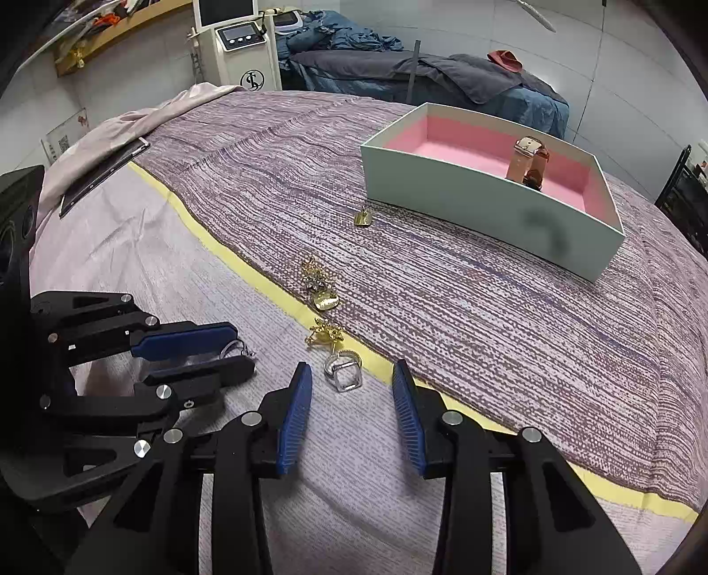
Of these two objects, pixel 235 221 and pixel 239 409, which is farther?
pixel 235 221

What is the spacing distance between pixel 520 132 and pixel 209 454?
0.33 m

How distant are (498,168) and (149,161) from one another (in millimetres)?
487

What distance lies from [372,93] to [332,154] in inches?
34.77

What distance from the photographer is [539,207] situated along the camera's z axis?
0.13 meters

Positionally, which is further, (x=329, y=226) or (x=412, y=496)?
(x=329, y=226)

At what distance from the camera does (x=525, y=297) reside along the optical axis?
0.461ft

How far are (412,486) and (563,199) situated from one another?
0.27 meters

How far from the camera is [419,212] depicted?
195mm

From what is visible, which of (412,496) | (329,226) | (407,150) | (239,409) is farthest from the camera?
(407,150)

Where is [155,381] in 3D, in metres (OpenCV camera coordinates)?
(-0.084, 0.036, 0.089)

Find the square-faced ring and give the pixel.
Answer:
(344, 374)

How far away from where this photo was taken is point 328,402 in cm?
11.7

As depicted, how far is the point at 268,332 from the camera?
0.474ft

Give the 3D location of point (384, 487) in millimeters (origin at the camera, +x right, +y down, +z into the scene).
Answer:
(12, 77, 90)

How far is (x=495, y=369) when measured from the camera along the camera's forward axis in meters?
0.12

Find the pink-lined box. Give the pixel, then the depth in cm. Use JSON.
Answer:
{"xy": [487, 212], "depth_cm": 16.0}

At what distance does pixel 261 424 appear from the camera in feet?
0.24

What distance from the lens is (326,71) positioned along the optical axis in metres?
1.03
